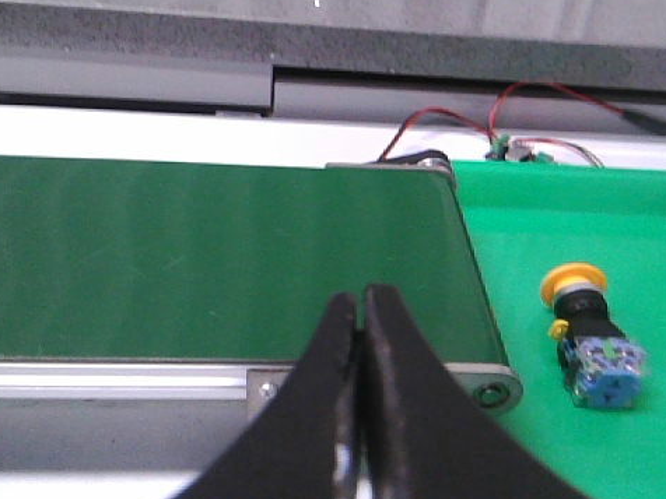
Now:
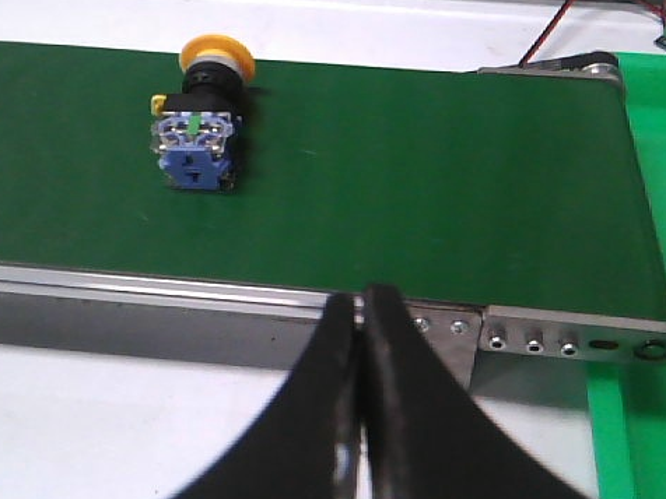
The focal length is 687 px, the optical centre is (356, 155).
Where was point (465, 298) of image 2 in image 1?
hidden
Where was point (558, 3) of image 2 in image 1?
[399, 125]
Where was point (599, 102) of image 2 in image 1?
[433, 189]
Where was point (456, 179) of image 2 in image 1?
[304, 256]
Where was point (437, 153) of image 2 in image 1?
[285, 235]
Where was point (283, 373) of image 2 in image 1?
[123, 480]
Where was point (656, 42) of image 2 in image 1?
[486, 157]
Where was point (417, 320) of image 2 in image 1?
[265, 388]
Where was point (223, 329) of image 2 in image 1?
[54, 426]
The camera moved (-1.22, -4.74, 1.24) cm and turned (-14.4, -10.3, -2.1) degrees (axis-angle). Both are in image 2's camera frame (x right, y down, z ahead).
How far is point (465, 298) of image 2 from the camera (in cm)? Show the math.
Match in image 1: hidden, so can't triangulate
Depth by eye ~ 28.1 cm
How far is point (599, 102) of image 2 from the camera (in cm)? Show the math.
Match in image 1: (433, 189)
Lens distortion: small
Without the rotation = (433, 189) rotated by (14.4, 10.3, 2.1) degrees = (567, 17)
Shift in y = 17 - 102 = -85 px
Pixels from centre = 17 - 155 = -138 px
Depth = (focal length * move down - pixels from centre * move ahead) / shift = (687 * (-4.74) - (-138) * 1.24) / (-85) = (-3256.38 - (-171.12)) / (-85) = -3085.26 / (-85) = 36.3 cm
